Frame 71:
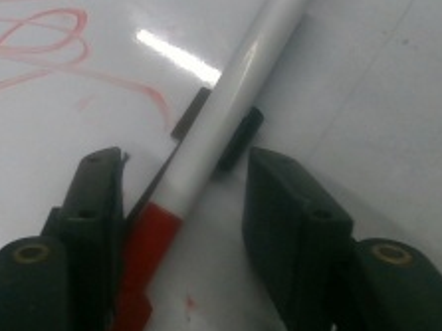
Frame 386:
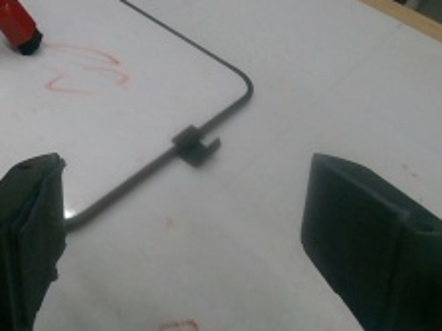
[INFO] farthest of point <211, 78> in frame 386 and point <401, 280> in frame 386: point <211, 78> in frame 386
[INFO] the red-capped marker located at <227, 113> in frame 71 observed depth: 4.3 in
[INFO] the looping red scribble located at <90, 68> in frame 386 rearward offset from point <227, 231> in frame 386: 1.7 in
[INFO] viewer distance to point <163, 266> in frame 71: 4.3 in
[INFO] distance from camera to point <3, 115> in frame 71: 4.8 in
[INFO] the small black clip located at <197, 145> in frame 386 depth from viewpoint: 8.3 in
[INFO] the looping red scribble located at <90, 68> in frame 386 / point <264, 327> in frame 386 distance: 6.2 in
